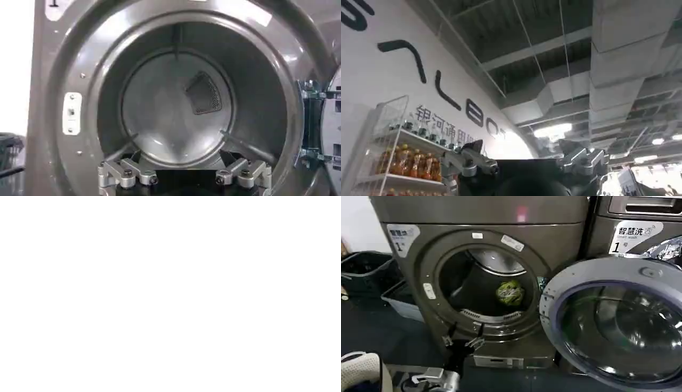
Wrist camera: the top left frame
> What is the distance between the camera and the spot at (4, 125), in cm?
10.1
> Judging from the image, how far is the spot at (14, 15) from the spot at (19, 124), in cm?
6.1
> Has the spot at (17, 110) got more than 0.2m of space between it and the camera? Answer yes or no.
No
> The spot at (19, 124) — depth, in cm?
10.1
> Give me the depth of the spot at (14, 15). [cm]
9.6
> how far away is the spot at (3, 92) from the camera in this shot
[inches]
3.9
